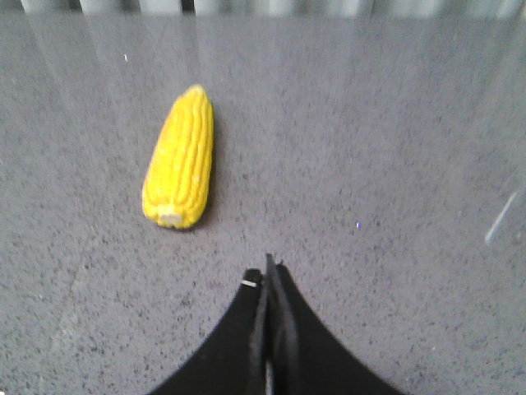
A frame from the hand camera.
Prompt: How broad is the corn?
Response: 4.9 cm or so.

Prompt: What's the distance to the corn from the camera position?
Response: Roughly 31.6 cm from the viewpoint.

